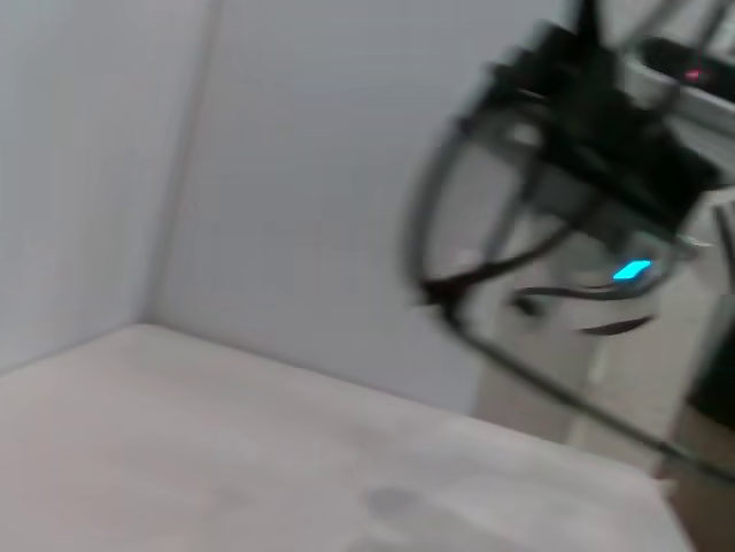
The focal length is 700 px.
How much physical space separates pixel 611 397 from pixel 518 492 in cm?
107.8

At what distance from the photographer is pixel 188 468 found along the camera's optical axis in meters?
0.513

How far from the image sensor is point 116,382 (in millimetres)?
613

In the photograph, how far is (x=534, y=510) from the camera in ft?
1.940

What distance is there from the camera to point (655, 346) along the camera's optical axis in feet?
5.122

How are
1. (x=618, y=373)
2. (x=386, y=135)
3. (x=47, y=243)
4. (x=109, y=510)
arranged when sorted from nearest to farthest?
(x=109, y=510)
(x=47, y=243)
(x=386, y=135)
(x=618, y=373)

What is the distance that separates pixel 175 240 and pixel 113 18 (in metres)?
0.269

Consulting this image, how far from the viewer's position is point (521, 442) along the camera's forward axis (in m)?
0.730

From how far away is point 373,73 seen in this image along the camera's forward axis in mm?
716

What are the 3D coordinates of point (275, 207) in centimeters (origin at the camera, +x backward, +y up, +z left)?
(-75.4, 7.7, 9.1)

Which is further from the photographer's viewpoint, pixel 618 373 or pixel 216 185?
pixel 618 373

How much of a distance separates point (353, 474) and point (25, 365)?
28.3cm

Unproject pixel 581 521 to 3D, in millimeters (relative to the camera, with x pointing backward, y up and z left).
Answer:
(-591, -203, -186)

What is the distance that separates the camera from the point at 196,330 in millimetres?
789

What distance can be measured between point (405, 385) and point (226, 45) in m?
0.409

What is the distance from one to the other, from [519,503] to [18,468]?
0.388 metres

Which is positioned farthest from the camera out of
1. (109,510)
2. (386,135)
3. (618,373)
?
(618,373)

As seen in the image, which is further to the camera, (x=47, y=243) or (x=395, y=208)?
(x=395, y=208)

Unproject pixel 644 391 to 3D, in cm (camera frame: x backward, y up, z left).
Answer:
(-158.0, -25.2, -63.8)

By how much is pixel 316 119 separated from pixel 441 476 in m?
0.379

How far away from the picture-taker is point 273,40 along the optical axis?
73.3 cm

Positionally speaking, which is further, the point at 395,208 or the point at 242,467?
the point at 395,208

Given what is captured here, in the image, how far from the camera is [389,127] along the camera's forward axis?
0.720 meters
